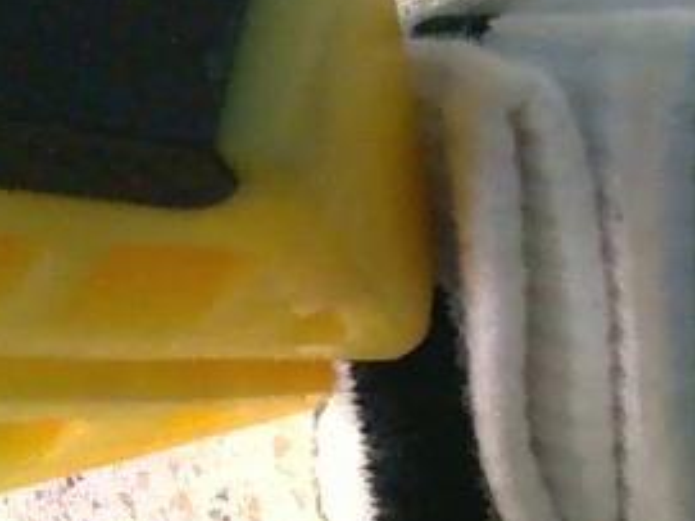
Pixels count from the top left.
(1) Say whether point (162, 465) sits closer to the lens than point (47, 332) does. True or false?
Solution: false
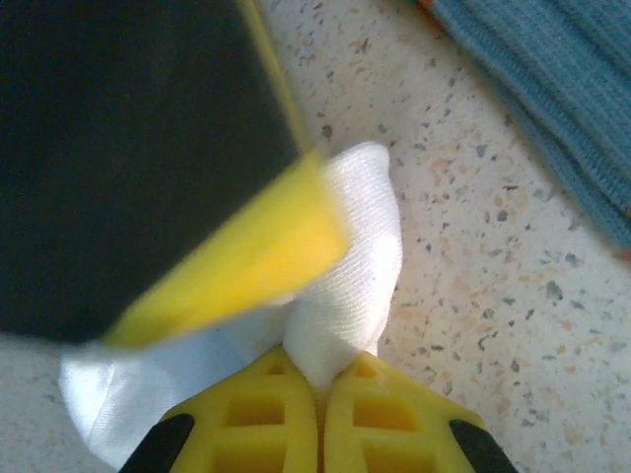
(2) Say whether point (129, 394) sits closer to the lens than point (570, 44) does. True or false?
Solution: false
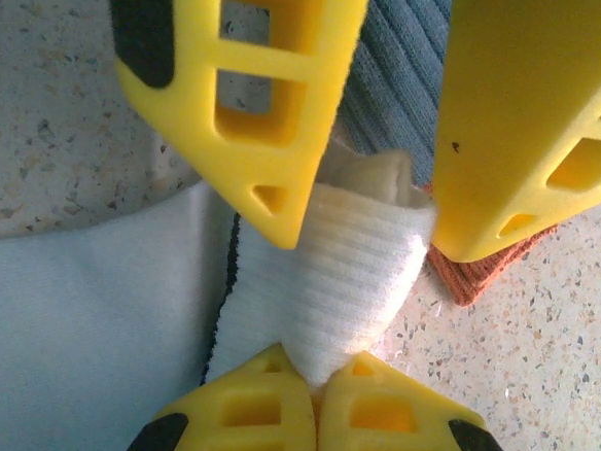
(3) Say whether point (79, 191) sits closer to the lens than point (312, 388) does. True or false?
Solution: false
